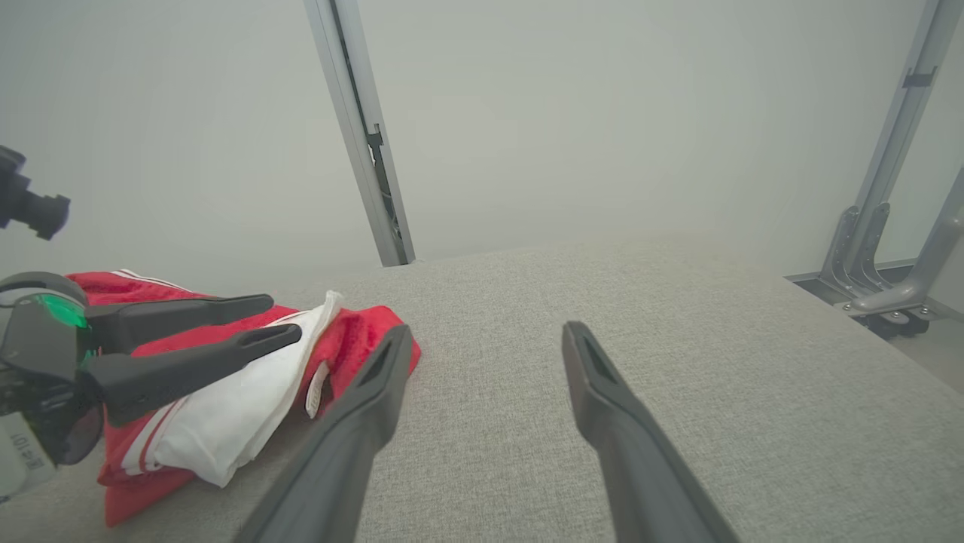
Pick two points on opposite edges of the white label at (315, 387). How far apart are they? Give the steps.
Real size ≈ 3.7 cm
Opposite edges: (309, 416), (322, 361)
Size in pixels = √((322 − 309)² + (416 − 361)²) = 57 px
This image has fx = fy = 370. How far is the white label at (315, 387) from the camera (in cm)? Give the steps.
Distance from the camera = focal length × real size ÷ size in pixels = 370 × 3.7 ÷ 57 = 24.0 cm
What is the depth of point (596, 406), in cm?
7.9
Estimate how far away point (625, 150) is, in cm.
66.4
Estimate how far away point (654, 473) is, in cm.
6.2
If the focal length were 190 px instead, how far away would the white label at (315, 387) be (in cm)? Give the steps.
Distance from the camera = focal length × real size ÷ size in pixels = 190 × 3.7 ÷ 57 = 12.3 cm
